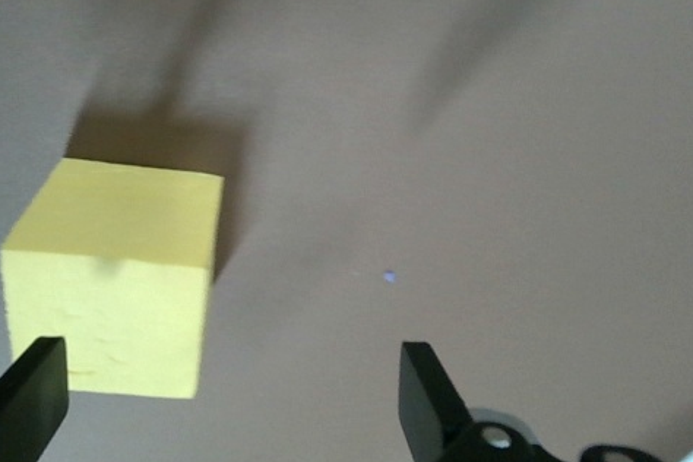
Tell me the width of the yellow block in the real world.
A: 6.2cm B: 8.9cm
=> A
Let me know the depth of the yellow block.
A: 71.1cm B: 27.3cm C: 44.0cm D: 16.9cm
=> D
